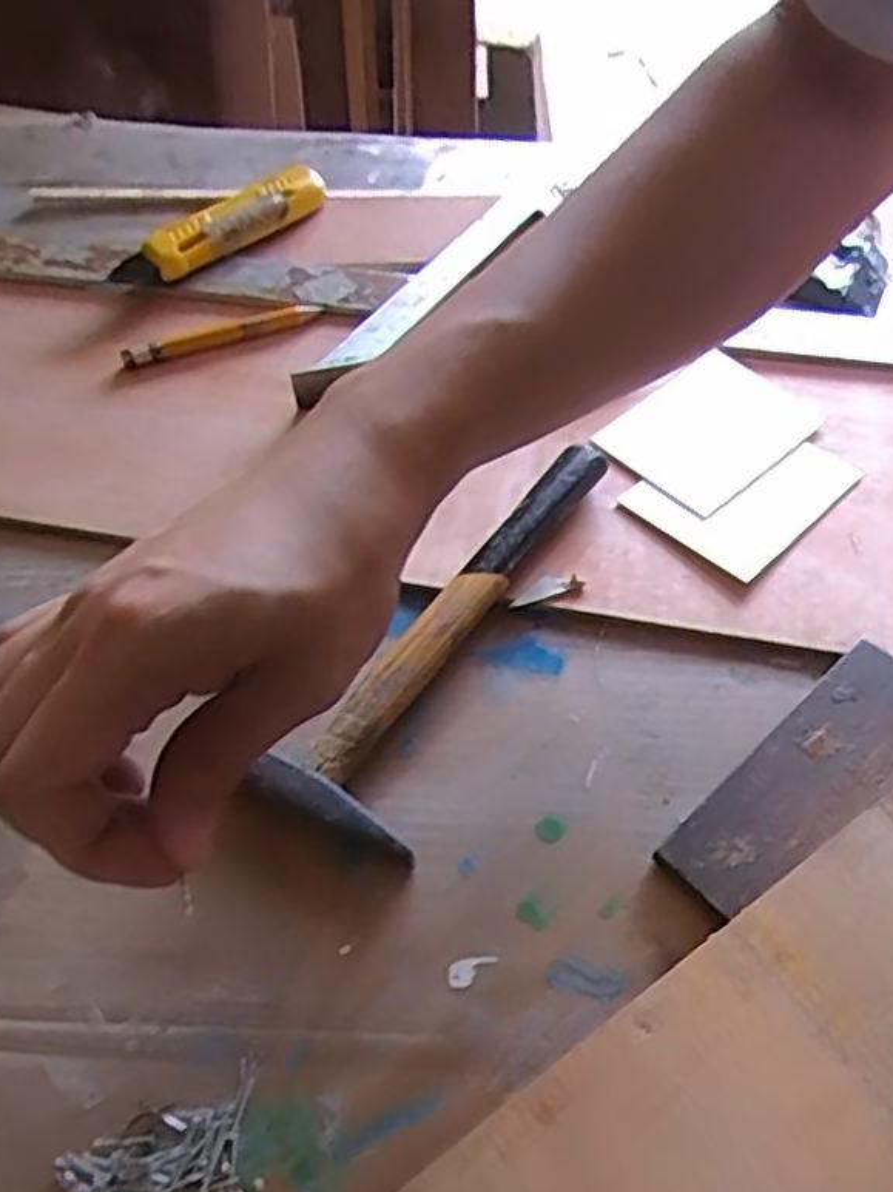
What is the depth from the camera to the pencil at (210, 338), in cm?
45.0
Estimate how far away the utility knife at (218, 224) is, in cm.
48.9
